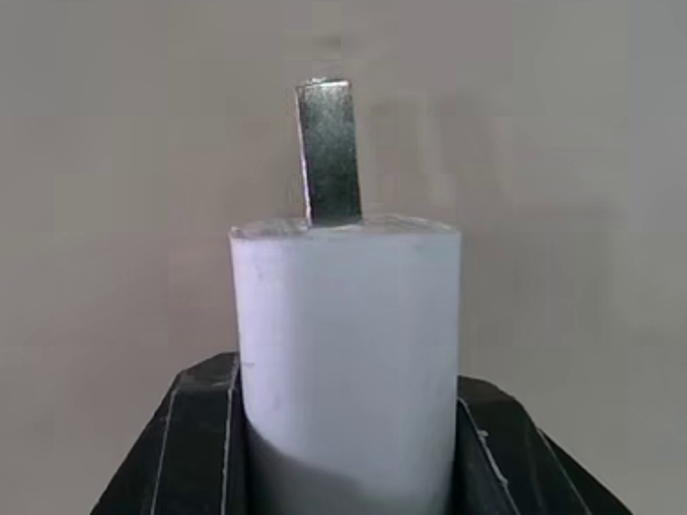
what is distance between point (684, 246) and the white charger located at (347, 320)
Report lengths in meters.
0.073
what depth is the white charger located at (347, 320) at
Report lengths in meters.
0.068
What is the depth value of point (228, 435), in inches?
2.7
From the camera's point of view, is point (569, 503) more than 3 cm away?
yes
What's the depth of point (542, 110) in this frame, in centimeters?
11.0
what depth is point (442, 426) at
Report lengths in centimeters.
7.2
